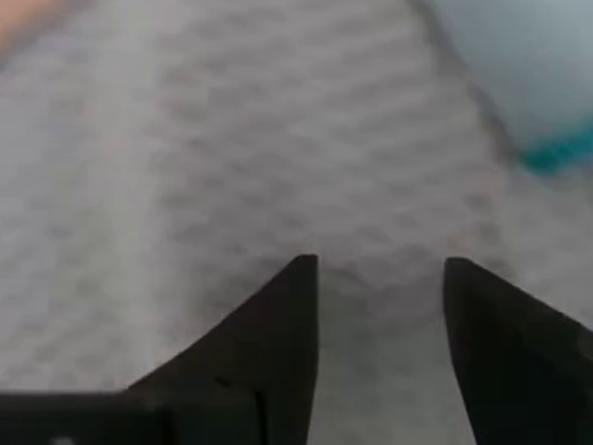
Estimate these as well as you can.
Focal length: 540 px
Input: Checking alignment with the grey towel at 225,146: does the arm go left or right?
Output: Left, that's it.
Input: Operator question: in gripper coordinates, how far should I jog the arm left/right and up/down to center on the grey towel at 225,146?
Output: The gripper should go 35 mm to the left and 25 mm up.
